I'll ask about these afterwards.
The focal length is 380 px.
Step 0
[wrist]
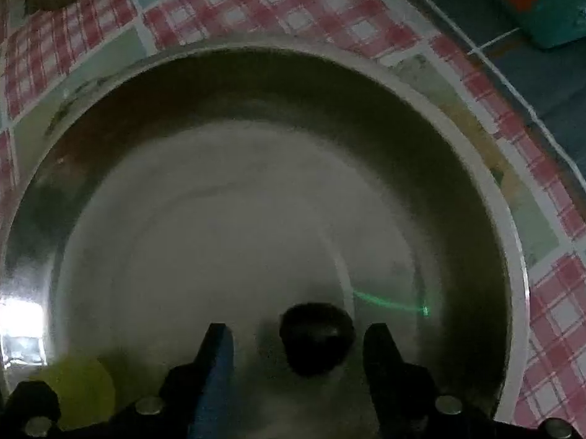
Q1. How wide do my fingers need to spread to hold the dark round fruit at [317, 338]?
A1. 2.7 cm

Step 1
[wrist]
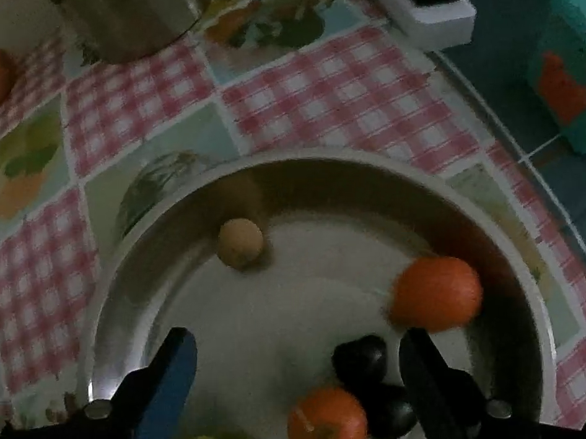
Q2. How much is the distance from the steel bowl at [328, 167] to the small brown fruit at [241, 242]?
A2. 5.7 cm

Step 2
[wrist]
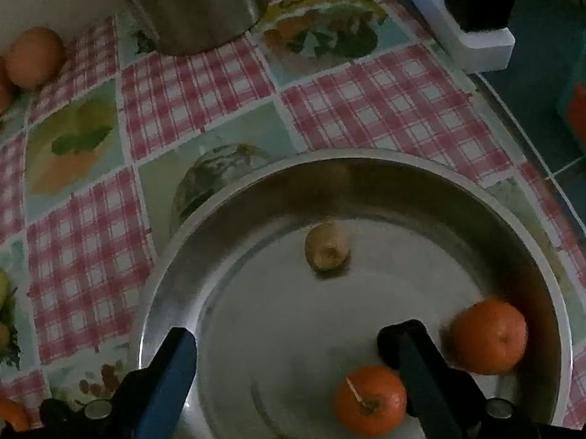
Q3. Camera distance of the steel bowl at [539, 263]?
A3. 16.6 cm

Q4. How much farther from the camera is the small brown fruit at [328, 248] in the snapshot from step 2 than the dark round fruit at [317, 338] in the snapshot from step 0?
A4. 7.3 cm

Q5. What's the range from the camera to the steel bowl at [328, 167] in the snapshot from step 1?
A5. 18.4 cm

